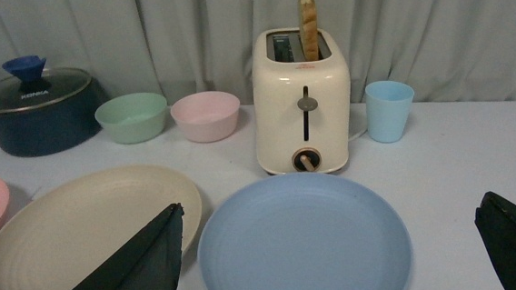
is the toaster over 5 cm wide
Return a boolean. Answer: True
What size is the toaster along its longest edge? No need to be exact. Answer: 19 cm
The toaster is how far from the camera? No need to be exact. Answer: 45 cm
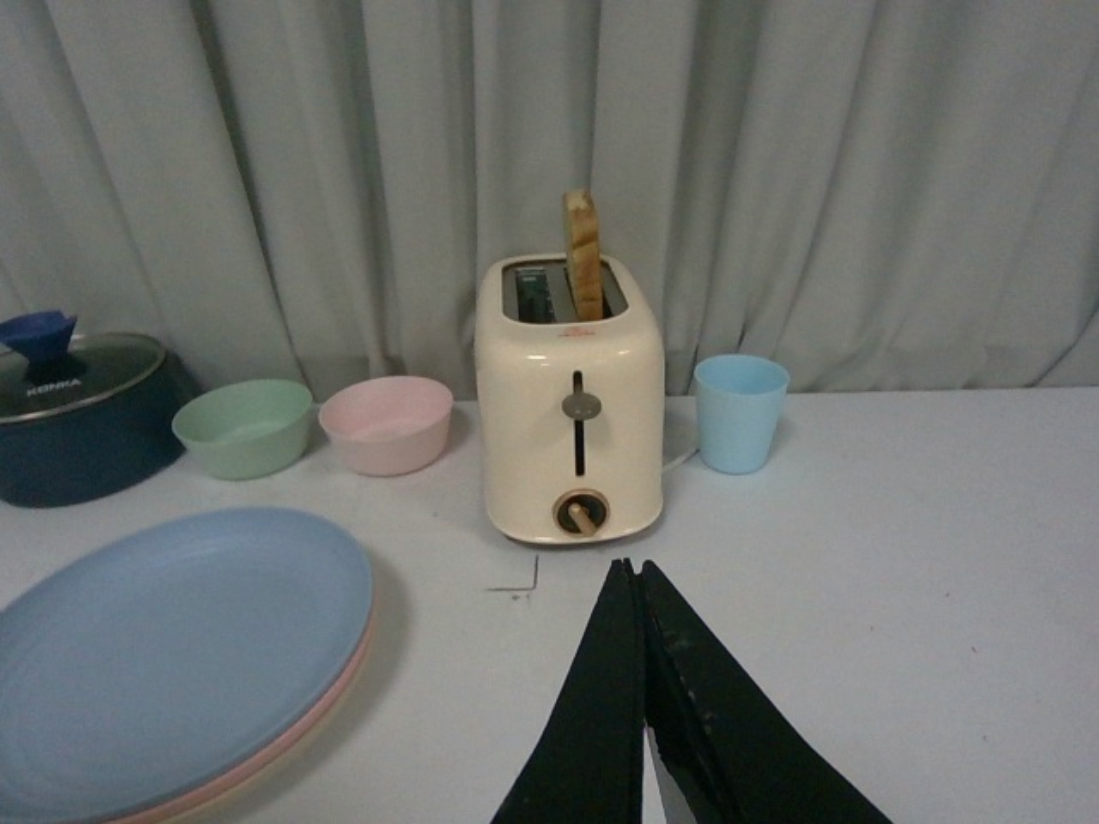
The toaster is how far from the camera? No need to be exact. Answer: 43 cm
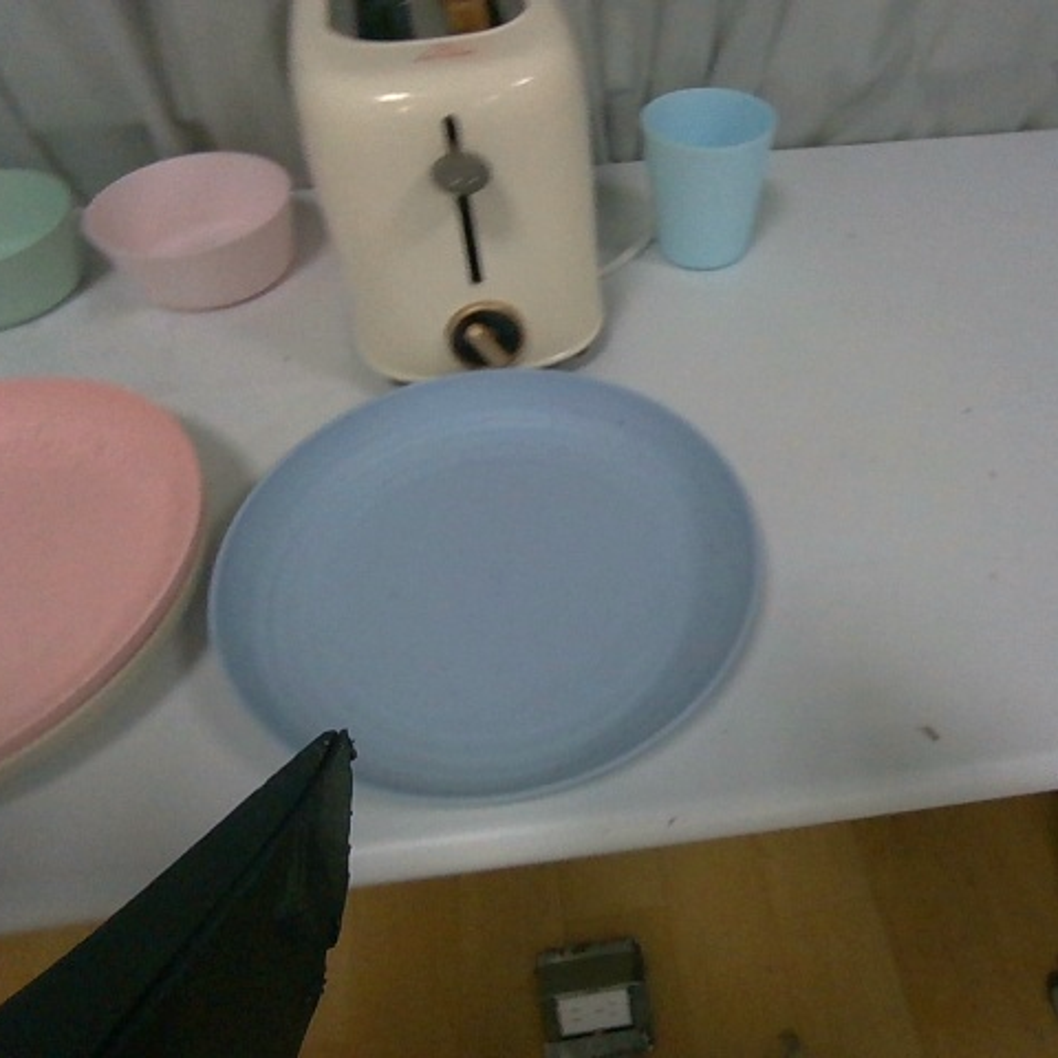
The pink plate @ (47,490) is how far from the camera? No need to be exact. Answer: 42 cm
